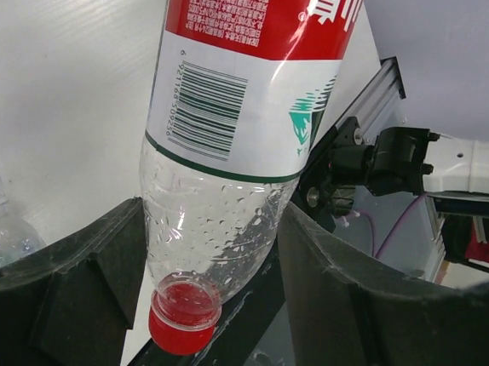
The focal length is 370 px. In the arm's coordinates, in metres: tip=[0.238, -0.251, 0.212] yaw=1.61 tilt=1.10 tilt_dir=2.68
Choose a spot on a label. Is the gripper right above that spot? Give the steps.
Label: at (262, 12)
Going straight down, the gripper lands at: (212, 206)
Gap right in the picture ≈ -0.025 m (measured in the arm's xy plane; from this camera angle, the point appears right of the landing spot)
Gap up in the picture ≈ 0.057 m
Picture right, in the arm's axes = (cos(yaw), sin(yaw)) = (cos(1.61), sin(1.61)) = (-0.039, 0.999)
Picture up, in the arm's axes = (-sin(yaw), cos(yaw)) = (-0.999, -0.039)
Move = gap right · picture right + gap up · picture up = -0.025 · (-0.039, 0.999) + 0.057 · (-0.999, -0.039) = (-0.056, -0.027) m
New position = tip + move = (0.238, -0.251) + (-0.056, -0.027) = (0.182, -0.278) m
Distance to move = √((-0.056)² + (-0.027)²) = 0.062 m
Lined up (within 0.02 m)? 0.062 ≥ 0.02, so no
